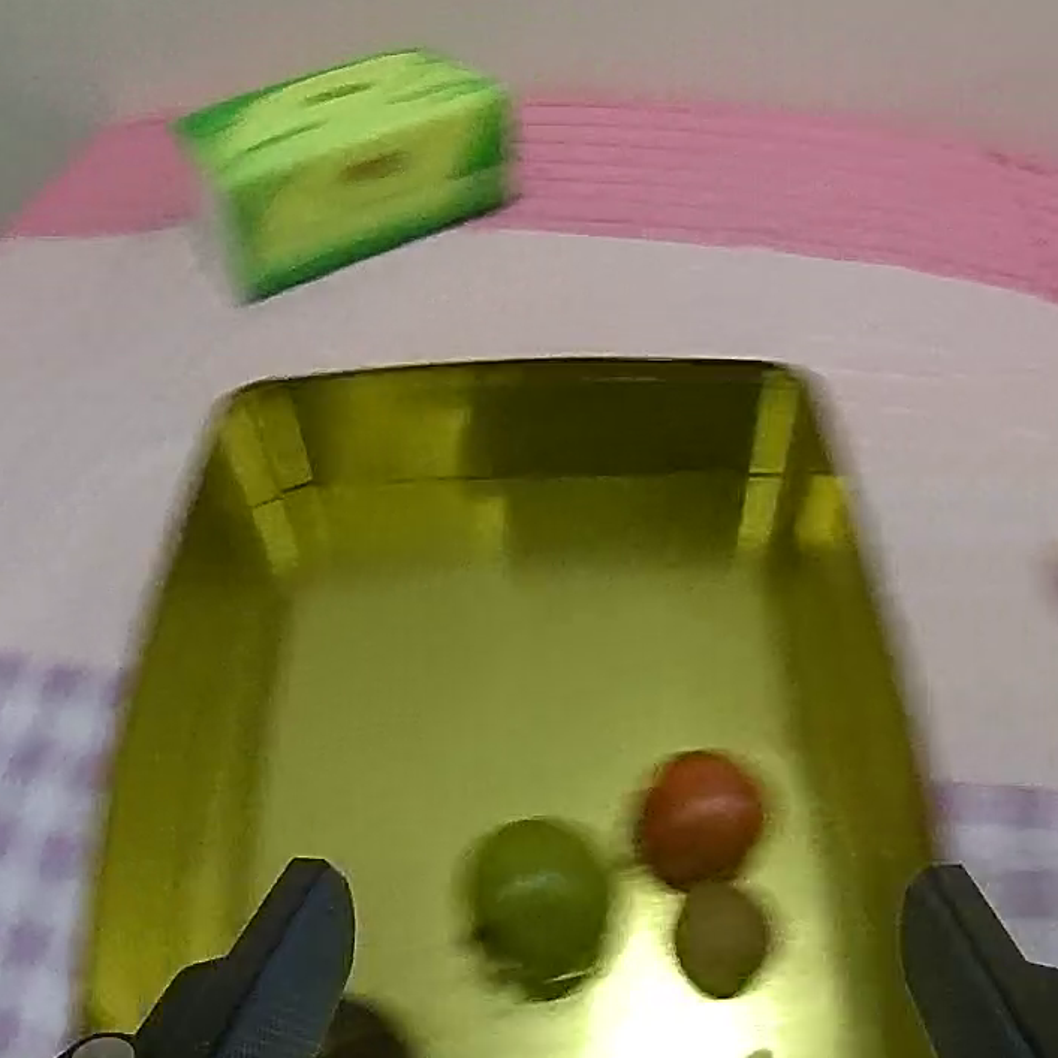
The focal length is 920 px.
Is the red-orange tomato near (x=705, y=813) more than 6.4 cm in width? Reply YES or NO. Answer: NO
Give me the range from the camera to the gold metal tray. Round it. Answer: 26 cm
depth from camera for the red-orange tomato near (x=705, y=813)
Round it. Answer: 20 cm
